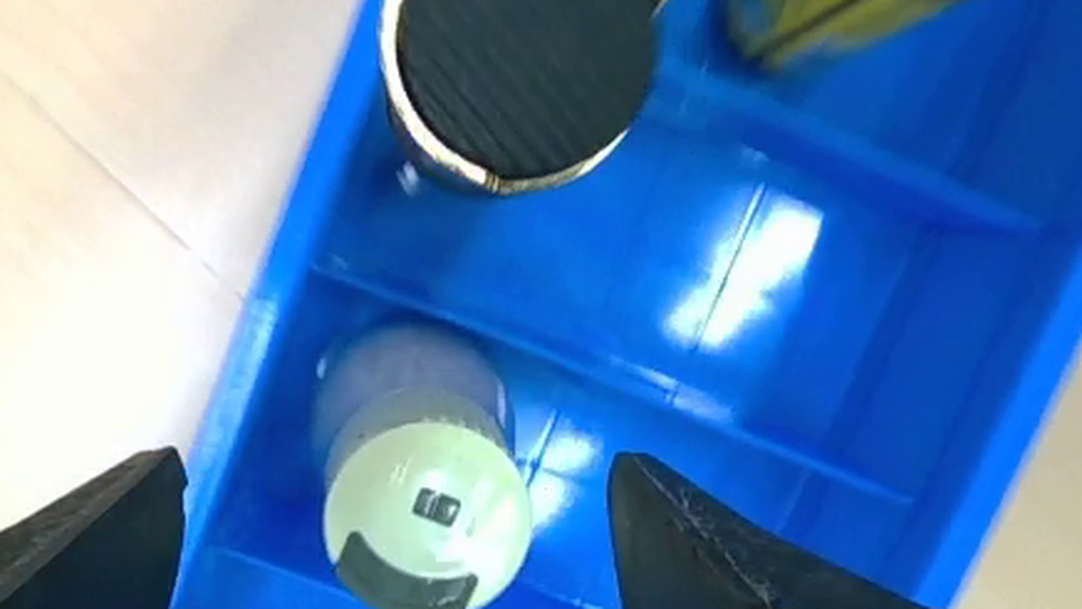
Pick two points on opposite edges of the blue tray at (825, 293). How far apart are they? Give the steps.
True span: about 19.9 cm
Opposite edges: (296, 191), (986, 526)
Apparent span = sqrt((986 - 296)^2 + (526 - 191)^2) = 767 px
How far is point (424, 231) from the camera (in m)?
0.318
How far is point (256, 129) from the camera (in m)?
0.315
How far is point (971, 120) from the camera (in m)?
0.315
